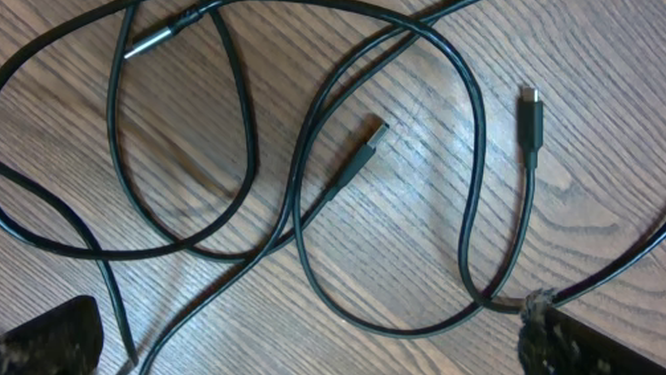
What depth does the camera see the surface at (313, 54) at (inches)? 8.3 inches.
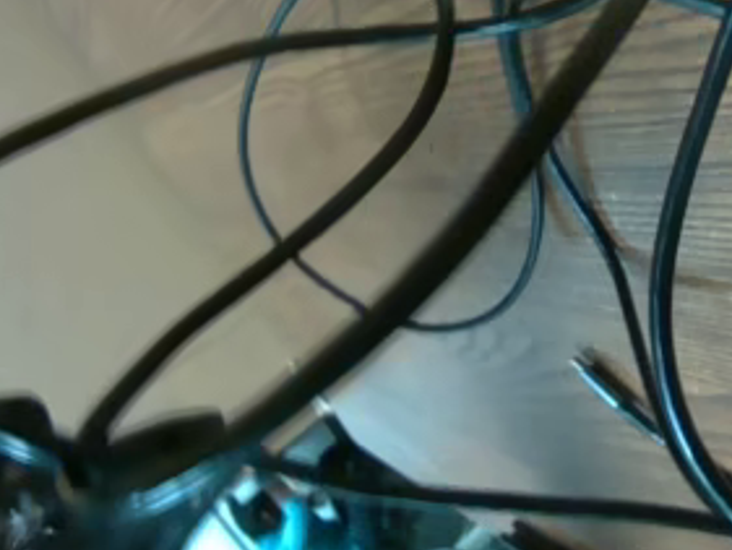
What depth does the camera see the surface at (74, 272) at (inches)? 34.5 inches.
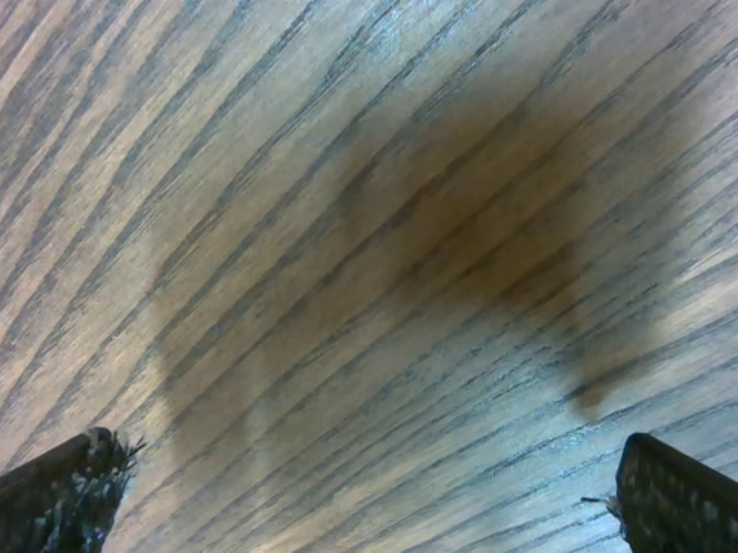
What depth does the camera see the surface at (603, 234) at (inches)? 3.8 inches.
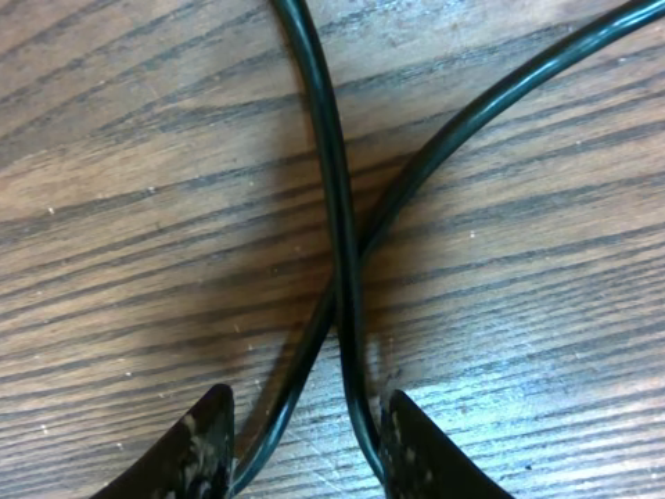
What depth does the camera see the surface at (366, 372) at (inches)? 4.1 inches.
